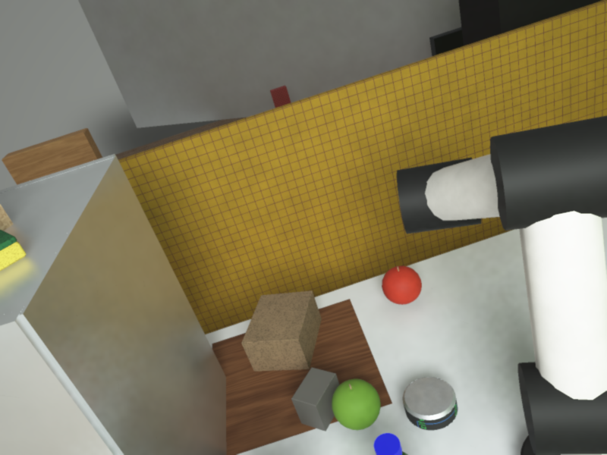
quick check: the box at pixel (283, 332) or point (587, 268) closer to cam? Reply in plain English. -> Point (587, 268) is closer.
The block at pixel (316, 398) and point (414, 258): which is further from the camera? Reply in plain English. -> It's point (414, 258).
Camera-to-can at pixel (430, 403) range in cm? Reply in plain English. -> It's about 79.0 cm away.
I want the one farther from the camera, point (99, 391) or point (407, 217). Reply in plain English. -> Point (407, 217) is farther.
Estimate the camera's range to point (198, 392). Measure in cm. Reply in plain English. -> About 81.1 cm from the camera.
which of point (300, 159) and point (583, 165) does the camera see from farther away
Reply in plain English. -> point (300, 159)
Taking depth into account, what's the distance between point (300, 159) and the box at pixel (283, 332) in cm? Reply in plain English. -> roughly 53.5 cm
